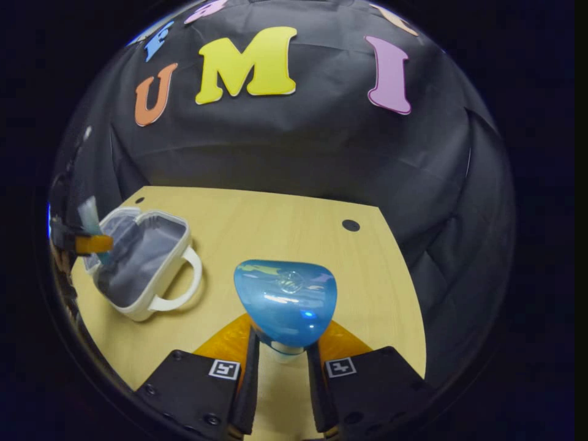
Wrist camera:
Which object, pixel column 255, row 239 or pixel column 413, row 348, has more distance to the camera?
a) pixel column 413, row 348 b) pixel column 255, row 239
b) pixel column 255, row 239
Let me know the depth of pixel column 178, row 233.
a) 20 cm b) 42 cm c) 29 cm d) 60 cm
b) 42 cm
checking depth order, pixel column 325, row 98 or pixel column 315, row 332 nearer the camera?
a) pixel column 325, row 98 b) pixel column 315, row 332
b) pixel column 315, row 332
